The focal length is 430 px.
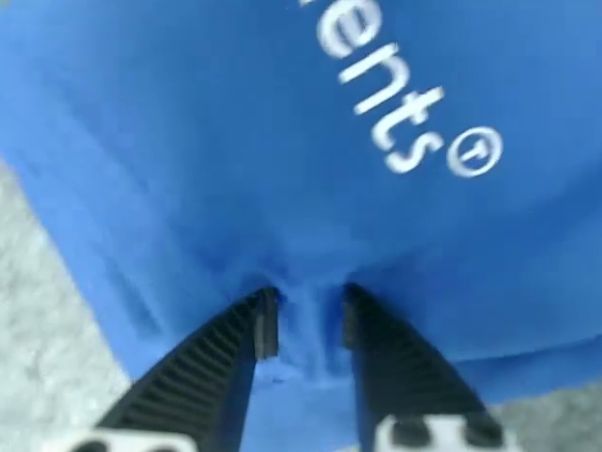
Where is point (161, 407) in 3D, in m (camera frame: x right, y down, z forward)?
(-0.027, 0.035, 0.085)

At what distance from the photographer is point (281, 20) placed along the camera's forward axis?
0.109 meters

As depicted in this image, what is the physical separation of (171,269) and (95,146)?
0.134 feet

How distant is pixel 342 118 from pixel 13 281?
0.115 m

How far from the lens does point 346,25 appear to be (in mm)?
109

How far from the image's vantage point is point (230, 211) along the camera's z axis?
0.126 m

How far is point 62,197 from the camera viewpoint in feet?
0.418

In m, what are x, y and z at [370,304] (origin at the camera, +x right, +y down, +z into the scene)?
(0.019, 0.021, 0.117)

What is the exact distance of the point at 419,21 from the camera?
0.355ft

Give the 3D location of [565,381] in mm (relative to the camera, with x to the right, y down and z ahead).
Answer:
(80, 47, 132)

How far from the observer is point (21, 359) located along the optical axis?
0.148 metres

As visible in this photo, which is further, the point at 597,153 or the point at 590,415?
the point at 590,415

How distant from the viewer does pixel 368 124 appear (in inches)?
4.59

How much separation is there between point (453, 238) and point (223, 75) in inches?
3.06

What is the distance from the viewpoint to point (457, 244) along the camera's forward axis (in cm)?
12.6

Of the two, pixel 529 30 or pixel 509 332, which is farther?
pixel 509 332

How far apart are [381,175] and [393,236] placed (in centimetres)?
1.8

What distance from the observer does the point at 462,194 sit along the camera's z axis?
121 mm

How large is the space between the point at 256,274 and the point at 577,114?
9.6 cm

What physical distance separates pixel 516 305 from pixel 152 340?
0.110 m
